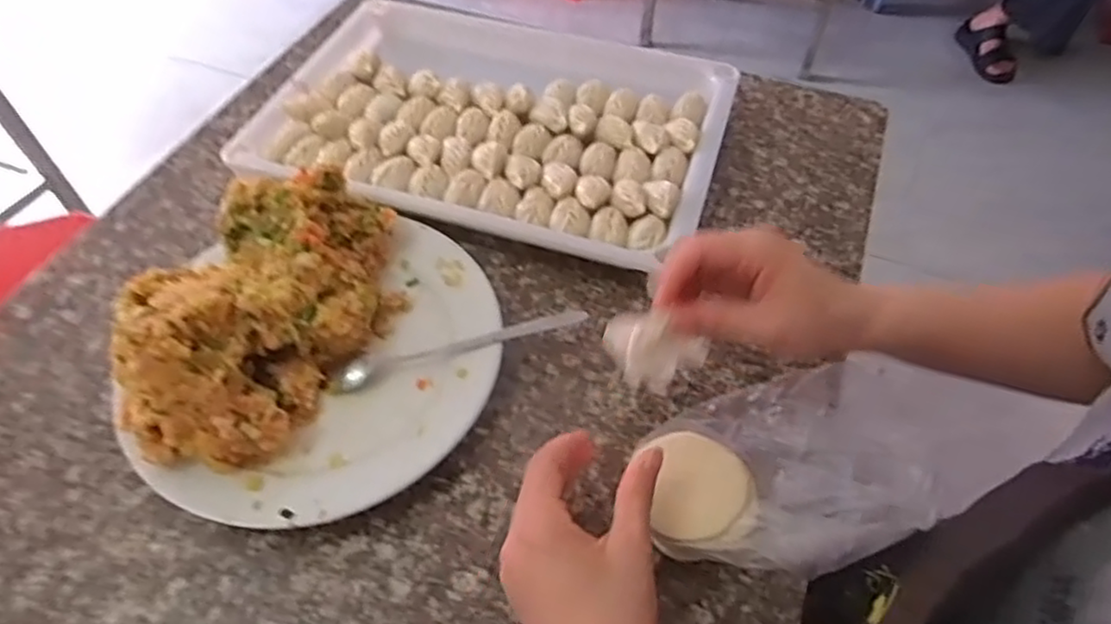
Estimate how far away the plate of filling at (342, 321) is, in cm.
44.6
